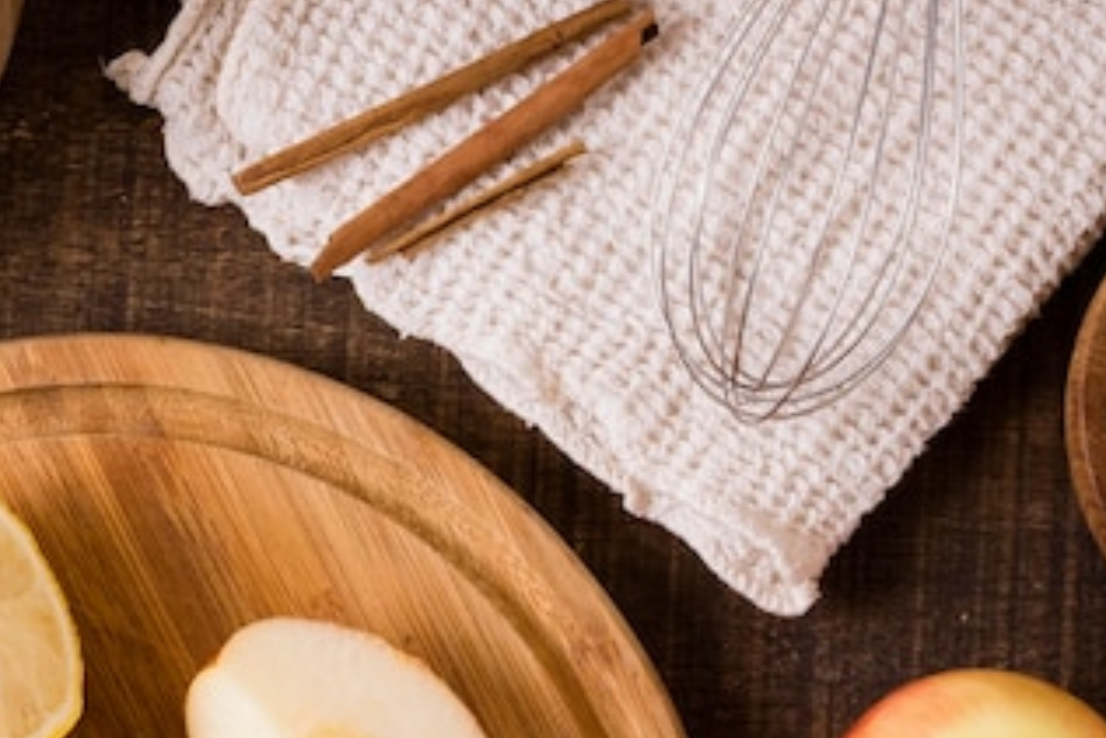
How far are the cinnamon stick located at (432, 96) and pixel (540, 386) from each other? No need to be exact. 6cm.
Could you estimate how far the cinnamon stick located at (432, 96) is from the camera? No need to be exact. 76cm.
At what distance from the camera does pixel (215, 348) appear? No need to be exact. 76cm.
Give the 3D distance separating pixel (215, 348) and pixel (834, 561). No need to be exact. 14cm.
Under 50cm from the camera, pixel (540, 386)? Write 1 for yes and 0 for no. 0
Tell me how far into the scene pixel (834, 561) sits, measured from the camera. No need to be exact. 78cm.
